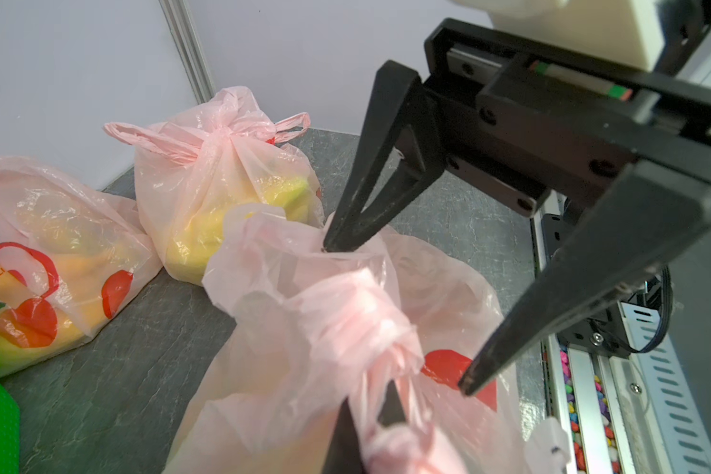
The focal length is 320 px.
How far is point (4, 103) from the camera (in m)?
0.450
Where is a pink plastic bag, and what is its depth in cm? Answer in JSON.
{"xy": [214, 161], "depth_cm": 36.8}
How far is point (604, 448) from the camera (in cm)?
29.1
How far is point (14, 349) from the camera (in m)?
0.305
